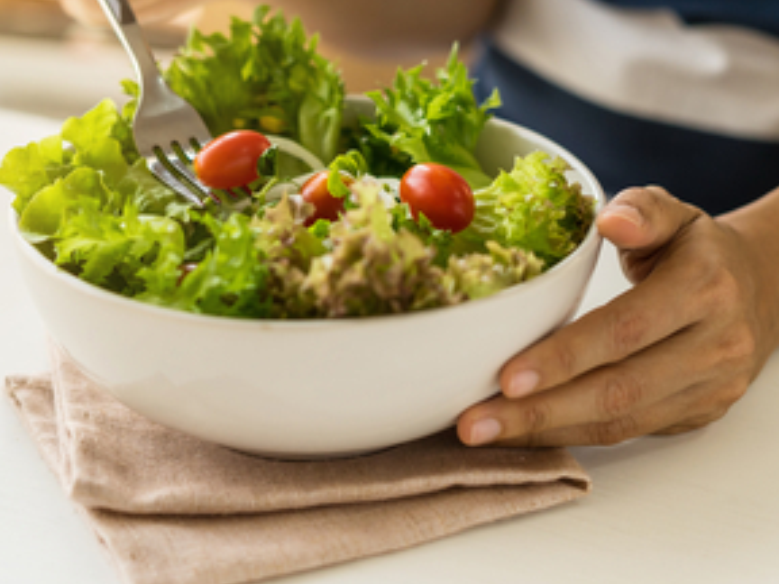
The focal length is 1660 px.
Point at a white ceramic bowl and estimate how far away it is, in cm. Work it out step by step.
Location: (315, 352)
Edges: (77, 363), (574, 309)
Size in pixels = sqrt((574 - 77)^2 + (363 - 309)^2) = 500 px
Real size: about 15.7 cm
Depth = focal length * real size / size in pixels = 1660 * 15.7 / 500 = 52.1 cm
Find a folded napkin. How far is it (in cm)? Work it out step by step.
Location: (261, 501)
Edges: (44, 458), (580, 496)
Size in pixels = sqrt((580 - 44)^2 + (496 - 458)^2) = 537 px
Real size: about 17.8 cm
Depth = focal length * real size / size in pixels = 1660 * 17.8 / 537 = 55.0 cm
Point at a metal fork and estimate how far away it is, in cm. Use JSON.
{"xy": [158, 98], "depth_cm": 66.9}
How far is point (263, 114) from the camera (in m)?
0.689
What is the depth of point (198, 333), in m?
0.508
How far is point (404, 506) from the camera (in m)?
0.551
